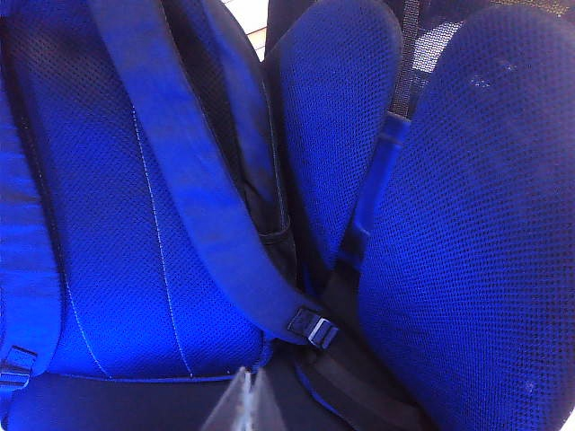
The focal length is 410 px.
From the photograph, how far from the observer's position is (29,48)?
329 millimetres

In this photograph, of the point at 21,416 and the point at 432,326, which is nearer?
the point at 432,326

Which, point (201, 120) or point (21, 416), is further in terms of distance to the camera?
point (21, 416)

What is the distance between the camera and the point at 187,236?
39.1 cm

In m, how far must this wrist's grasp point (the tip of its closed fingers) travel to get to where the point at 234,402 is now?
0.011

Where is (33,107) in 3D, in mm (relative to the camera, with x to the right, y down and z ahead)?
(-218, -90, 346)

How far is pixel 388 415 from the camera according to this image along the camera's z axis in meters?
0.407

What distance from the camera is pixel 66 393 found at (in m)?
0.454

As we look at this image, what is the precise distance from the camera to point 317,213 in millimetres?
414

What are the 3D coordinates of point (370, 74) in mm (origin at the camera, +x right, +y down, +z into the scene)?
(59, -106, 309)

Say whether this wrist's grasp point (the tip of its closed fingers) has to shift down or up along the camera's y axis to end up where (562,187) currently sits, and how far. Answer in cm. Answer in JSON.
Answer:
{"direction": "up", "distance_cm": 5.2}

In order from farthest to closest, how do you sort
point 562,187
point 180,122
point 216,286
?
point 216,286
point 180,122
point 562,187

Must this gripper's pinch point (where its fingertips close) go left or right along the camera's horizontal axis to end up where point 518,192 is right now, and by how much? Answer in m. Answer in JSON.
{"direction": "right", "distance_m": 0.139}

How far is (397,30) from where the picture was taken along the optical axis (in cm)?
28.8

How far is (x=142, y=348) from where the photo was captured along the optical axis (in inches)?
17.52

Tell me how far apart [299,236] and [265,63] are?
0.186m

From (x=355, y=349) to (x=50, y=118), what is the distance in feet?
1.246

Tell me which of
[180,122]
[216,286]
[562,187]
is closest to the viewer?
[562,187]

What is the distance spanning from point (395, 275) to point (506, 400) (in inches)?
4.73

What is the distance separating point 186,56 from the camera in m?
0.336

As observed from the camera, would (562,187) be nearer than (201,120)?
Yes

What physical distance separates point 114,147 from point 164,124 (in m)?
0.062

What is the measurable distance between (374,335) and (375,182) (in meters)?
0.164

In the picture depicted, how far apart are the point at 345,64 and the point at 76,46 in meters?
0.217

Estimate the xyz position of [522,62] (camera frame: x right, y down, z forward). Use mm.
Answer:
(121, -80, 216)

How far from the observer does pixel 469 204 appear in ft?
0.871

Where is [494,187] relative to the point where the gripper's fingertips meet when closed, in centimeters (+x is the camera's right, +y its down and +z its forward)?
(13.1, -5.3, 15.2)
